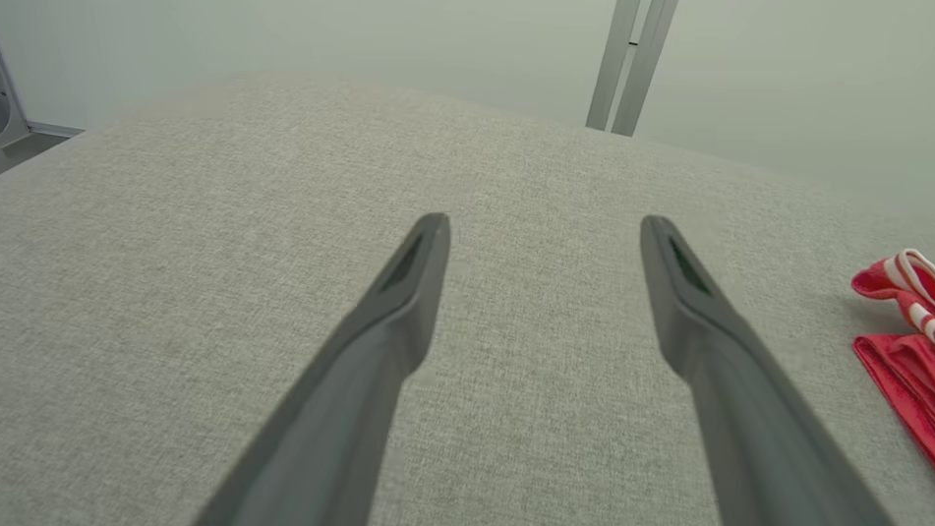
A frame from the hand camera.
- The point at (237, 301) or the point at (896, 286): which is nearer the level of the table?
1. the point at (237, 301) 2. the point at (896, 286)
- 1
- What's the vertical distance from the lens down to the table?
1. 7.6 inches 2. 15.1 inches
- 1
